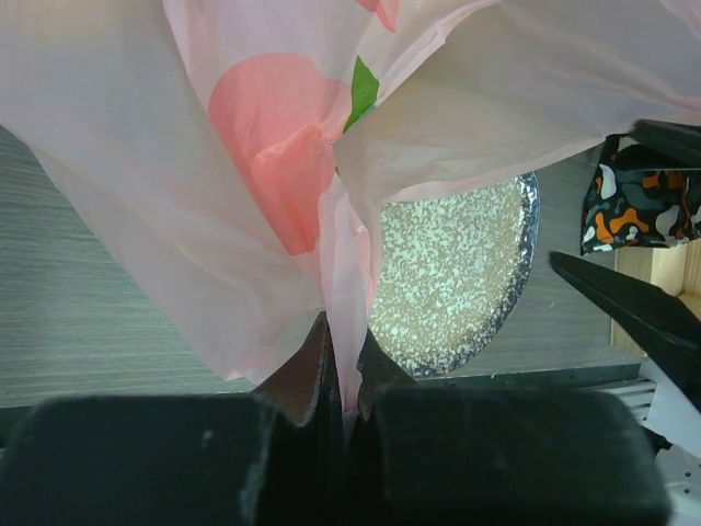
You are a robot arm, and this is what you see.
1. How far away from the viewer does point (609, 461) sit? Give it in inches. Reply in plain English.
The camera is separated from point (609, 461) by 1.2 inches.
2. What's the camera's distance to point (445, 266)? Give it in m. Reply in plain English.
The depth of point (445, 266) is 0.442 metres.
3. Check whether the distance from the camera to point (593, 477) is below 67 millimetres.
Yep.
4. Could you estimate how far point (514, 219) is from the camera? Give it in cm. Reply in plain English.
The estimated depth of point (514, 219) from the camera is 47.9 centimetres.
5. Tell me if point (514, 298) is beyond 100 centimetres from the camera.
Nope.
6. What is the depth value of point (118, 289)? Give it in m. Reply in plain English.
Along the camera's viewing axis, point (118, 289) is 0.294 metres out.
